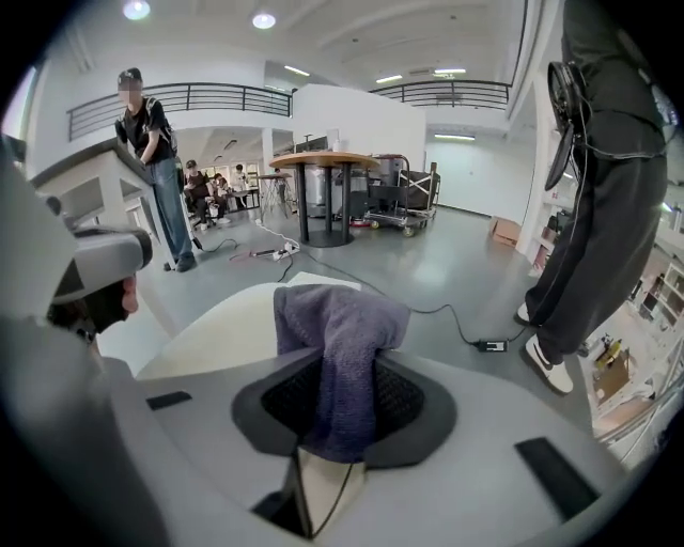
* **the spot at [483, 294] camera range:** 79.1 cm
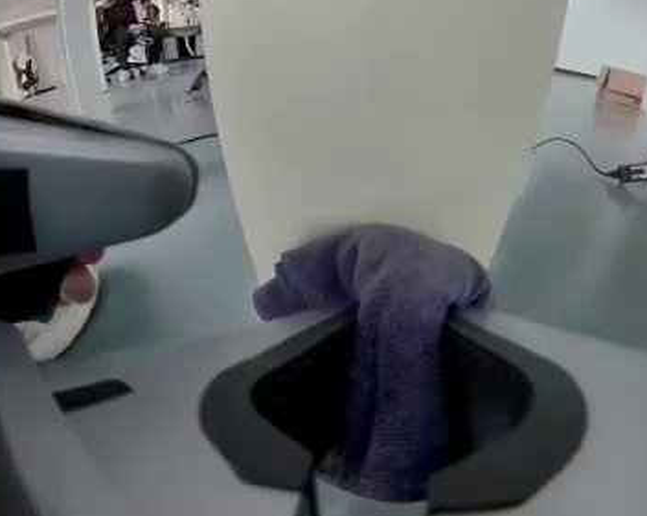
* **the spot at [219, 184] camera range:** 57.9 cm
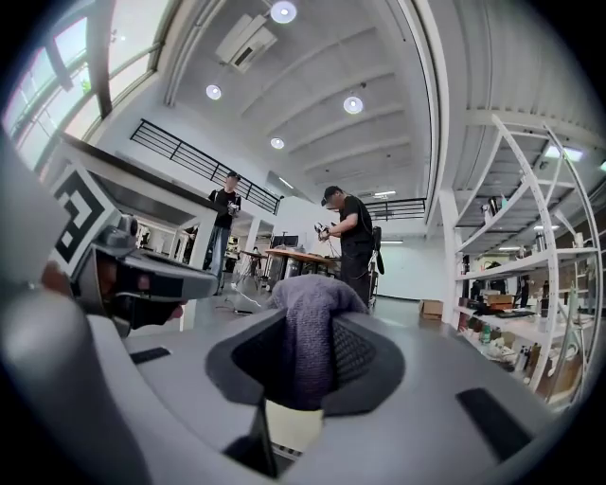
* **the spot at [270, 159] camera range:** 616.0 cm
